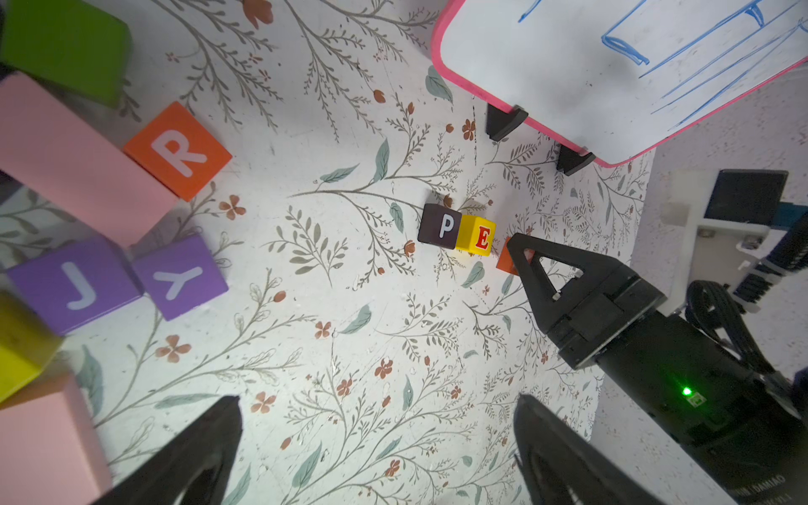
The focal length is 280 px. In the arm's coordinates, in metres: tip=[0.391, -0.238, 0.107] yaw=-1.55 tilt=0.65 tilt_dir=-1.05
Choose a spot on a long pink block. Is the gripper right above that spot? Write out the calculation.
Long pink block: pixel (57, 155)
Going straight down, the gripper lands at: (293, 308)
Error right in the image ≈ -0.089 m
Error up in the image ≈ 0.082 m
Image right, in the arm's axes = (cos(yaw), sin(yaw)) = (cos(-1.55), sin(-1.55)) = (0.021, -1.000)
Image up, in the arm's axes = (-sin(yaw), cos(yaw)) = (1.000, 0.021)
Move = error right * image right + error up * image up = -0.089 * (0.021, -1.000) + 0.082 * (1.000, 0.021) = (0.080, 0.091) m
Goal = tip + move = (0.391, -0.238) + (0.080, 0.091) = (0.471, -0.147) m
Distance to move = sqrt(0.080^2 + 0.091^2) = 0.121 m
Lined up (within 0.02 m)? 0.121 >= 0.02, so no
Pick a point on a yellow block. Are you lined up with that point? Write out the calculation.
Yellow block: pixel (475, 239)
Going straight down, the gripper lands at: (293, 308)
Error right in the image ≈ 0.149 m
Error up in the image ≈ 0.034 m
Image right, in the arm's axes = (cos(yaw), sin(yaw)) = (cos(-1.55), sin(-1.55)) = (0.021, -1.000)
Image up, in the arm's axes = (-sin(yaw), cos(yaw)) = (1.000, 0.021)
Move = error right * image right + error up * image up = 0.149 * (0.021, -1.000) + 0.034 * (1.000, 0.021) = (0.037, -0.148) m
Goal = tip + move = (0.391, -0.238) + (0.037, -0.148) = (0.428, -0.386) m
Distance to move = sqrt(0.037^2 + (-0.148)^2) = 0.153 m
Lined up (within 0.02 m)? 0.153 >= 0.02, so no
